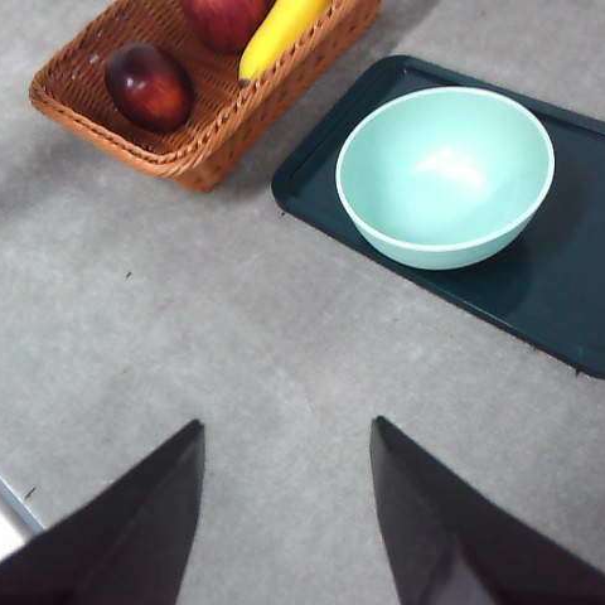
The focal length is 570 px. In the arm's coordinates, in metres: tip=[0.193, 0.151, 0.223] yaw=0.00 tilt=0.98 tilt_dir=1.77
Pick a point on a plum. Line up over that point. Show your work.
Plum: at (150, 85)
Going straight down, the gripper lands at: (391, 572)
Gap right in the picture ≈ -0.141 m
Gap up in the picture ≈ 0.326 m
Picture right, in the arm's axes = (cos(yaw), sin(yaw)) = (cos(0.00), sin(0.00)) = (1.000, 0.000)
Picture up, in the arm's axes = (-sin(yaw), cos(yaw)) = (0.000, 1.000)
Move = gap right × picture right + gap up × picture up = -0.141 × (1.000, 0.000) + 0.326 × (0.000, 1.000) = (-0.141, 0.326) m
Goal = tip + move = (0.193, 0.151) + (-0.141, 0.326) = (0.052, 0.477) m
Length of the move = √((-0.141)² + 0.326²) = 0.355 m
Already lined up (within 0.02 m)? 0.355 ≥ 0.02, so no
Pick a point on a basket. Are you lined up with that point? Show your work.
Basket: at (188, 156)
Going straight down, the gripper lands at: (391, 572)
Gap right in the picture ≈ -0.101 m
Gap up in the picture ≈ 0.238 m
Picture right, in the arm's axes = (cos(yaw), sin(yaw)) = (cos(0.00), sin(0.00)) = (1.000, 0.000)
Picture up, in the arm's axes = (-sin(yaw), cos(yaw)) = (0.000, 1.000)
Move = gap right × picture right + gap up × picture up = -0.101 × (1.000, 0.000) + 0.238 × (0.000, 1.000) = (-0.101, 0.238) m
Goal = tip + move = (0.193, 0.151) + (-0.101, 0.238) = (0.092, 0.389) m
Length of the move = √((-0.101)² + 0.238²) = 0.259 m
Lined up (within 0.02 m)? 0.259 ≥ 0.02, so no
